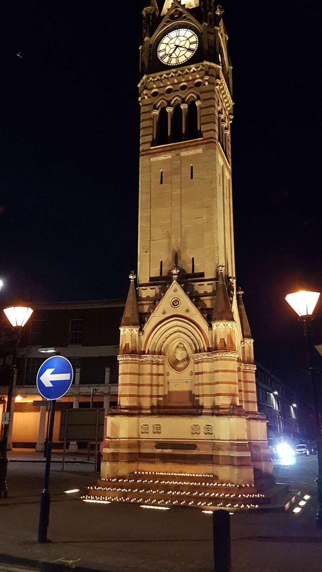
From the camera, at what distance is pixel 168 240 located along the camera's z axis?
2337 centimetres

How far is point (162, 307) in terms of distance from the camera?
21957 mm

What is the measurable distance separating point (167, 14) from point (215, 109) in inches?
287

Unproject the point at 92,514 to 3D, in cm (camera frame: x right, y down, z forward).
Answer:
(-202, 675, 1465)

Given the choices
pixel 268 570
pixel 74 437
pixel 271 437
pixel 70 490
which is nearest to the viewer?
pixel 268 570

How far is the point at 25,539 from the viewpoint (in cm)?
1070

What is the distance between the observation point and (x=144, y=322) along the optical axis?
73.1 feet

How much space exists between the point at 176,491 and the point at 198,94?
62.4 feet

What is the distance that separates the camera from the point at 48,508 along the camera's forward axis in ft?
35.0

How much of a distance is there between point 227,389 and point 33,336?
101ft

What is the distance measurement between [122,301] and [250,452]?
26566mm

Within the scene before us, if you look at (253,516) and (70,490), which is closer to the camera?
(253,516)

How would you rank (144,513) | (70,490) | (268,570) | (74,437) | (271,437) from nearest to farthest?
(268,570) → (144,513) → (70,490) → (74,437) → (271,437)

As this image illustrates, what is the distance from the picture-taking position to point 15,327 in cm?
1707

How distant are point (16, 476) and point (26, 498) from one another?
779 cm

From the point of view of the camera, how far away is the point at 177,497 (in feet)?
59.0

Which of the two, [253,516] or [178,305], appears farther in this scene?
[178,305]

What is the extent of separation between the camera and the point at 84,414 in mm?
24070

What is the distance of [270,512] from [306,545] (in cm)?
560

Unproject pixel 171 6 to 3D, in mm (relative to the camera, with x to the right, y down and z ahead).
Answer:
(604, -16023, 27273)

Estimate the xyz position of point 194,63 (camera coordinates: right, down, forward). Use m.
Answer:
(1.76, -11.84, 25.46)

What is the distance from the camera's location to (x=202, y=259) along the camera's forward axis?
22519 mm

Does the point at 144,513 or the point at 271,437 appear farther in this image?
the point at 271,437
